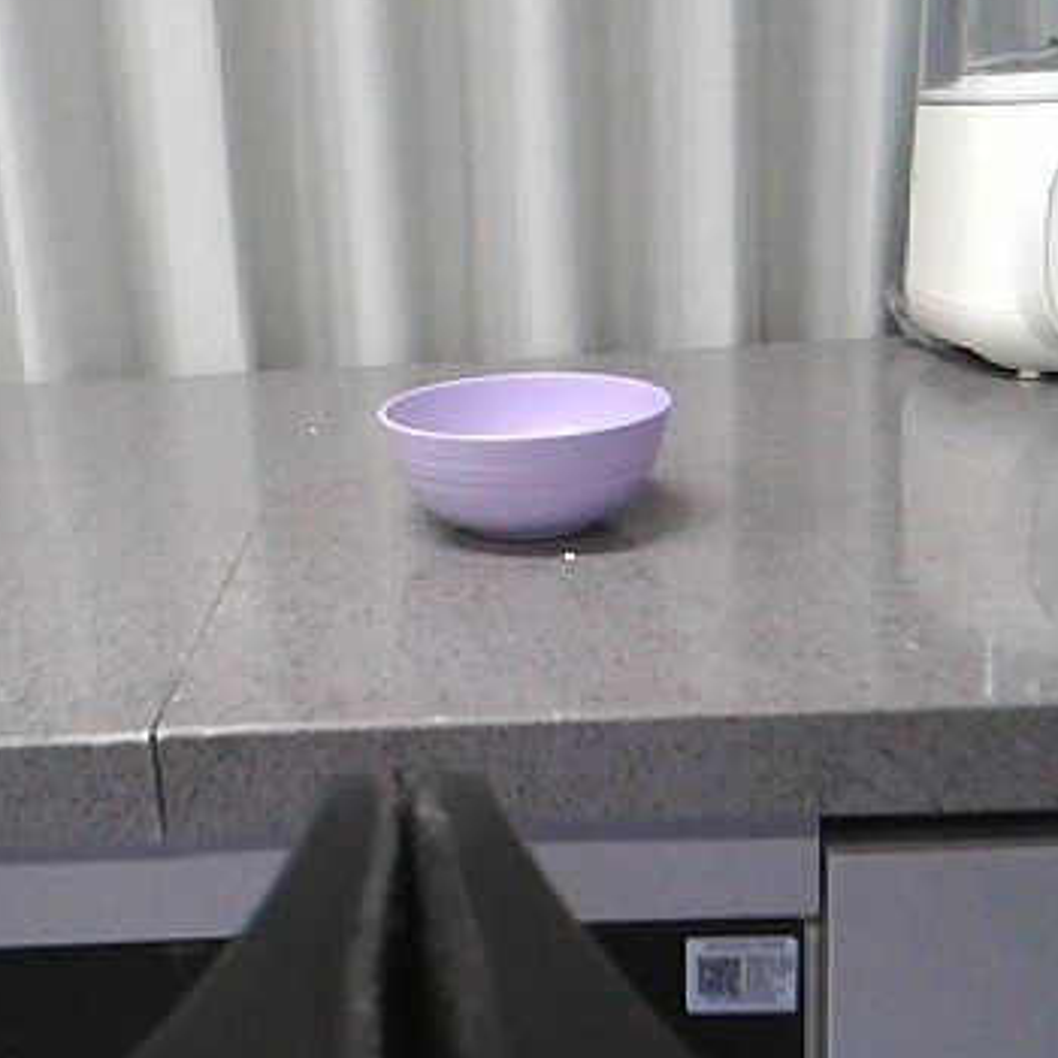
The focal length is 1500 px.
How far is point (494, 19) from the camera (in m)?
1.052
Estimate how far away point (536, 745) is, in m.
0.494
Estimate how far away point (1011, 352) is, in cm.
90.6
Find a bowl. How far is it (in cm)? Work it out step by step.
Position in the image: (521, 457)
Edge pixels: (397, 456), (657, 456)
Span in pixels = 657 - 397 = 260 px
Physical span ≈ 11.3 cm
Distance from the camera = focal length * physical span / span in pixels = 1500 * 11.3 / 260 = 65.2 cm
